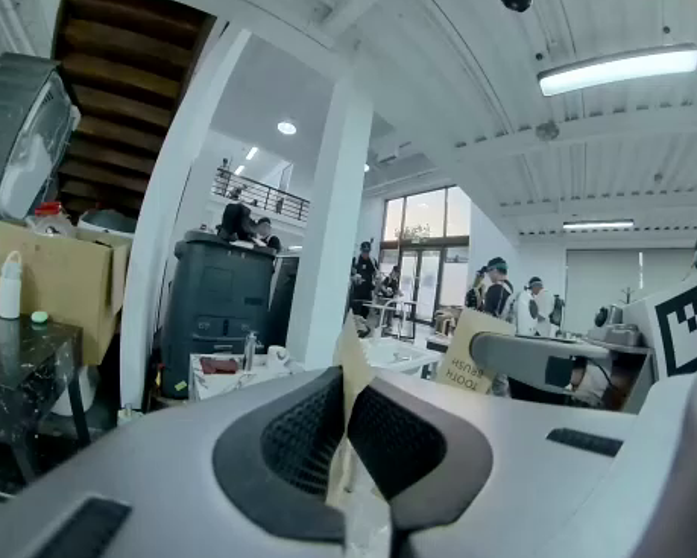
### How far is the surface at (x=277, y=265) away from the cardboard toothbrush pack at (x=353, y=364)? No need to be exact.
1.8 meters.

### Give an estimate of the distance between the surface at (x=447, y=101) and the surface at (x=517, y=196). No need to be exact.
2.5 meters.

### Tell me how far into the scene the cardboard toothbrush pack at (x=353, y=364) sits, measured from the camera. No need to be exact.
0.1 meters.

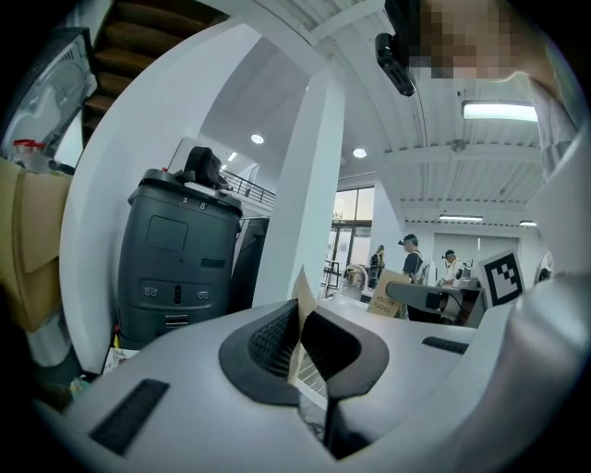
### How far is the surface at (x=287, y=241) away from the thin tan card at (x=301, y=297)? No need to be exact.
0.5 meters.

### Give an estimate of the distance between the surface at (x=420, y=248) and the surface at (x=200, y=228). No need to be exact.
6.2 meters.

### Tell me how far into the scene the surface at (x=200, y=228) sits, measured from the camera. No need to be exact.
0.6 meters.

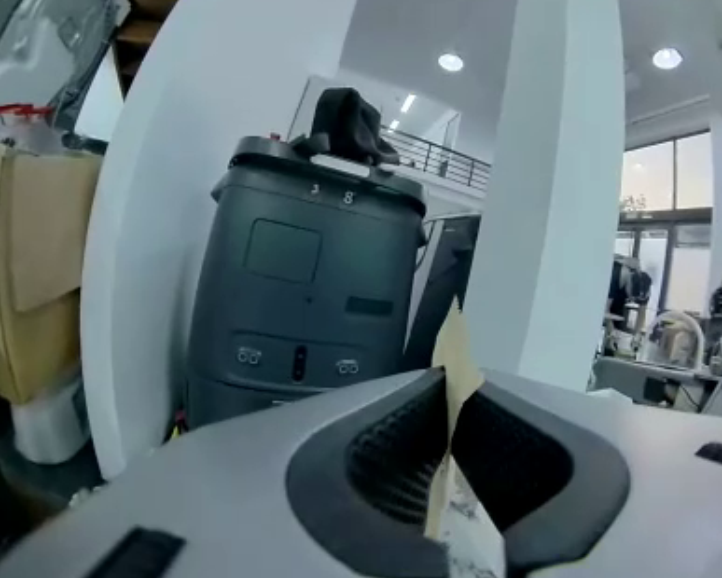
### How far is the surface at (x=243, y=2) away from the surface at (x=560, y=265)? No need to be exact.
1.0 meters.

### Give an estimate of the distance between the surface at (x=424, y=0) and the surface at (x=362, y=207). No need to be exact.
5.1 meters.

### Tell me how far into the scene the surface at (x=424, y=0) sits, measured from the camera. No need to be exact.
3.1 meters.

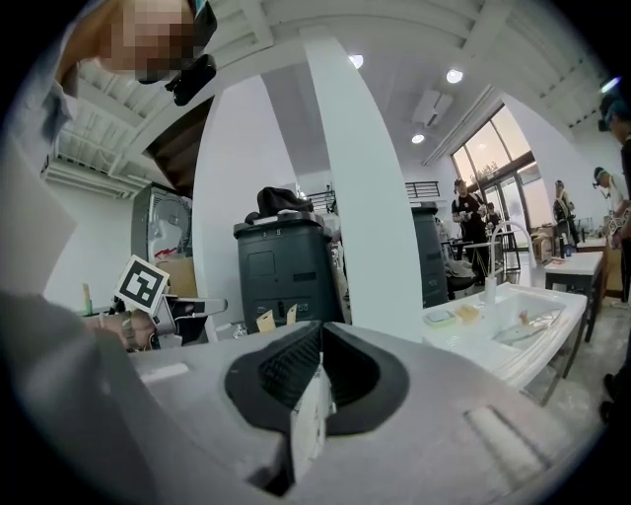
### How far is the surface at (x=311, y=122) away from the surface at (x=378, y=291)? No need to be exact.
5.5 meters.

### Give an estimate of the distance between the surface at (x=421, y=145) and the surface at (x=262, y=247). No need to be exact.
7.8 meters.

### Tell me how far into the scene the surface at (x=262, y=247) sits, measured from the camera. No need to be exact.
0.8 meters.

